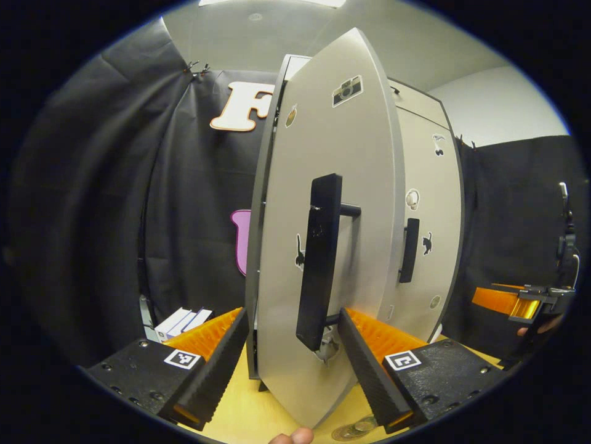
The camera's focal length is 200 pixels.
camera to the long black bar handle @ column 320, row 259 distance pls

about 137 mm

camera to the spot at pixel column 381, row 123 distance pls

about 131 mm

camera to the spot at pixel column 290, row 225 distance pls

about 246 mm

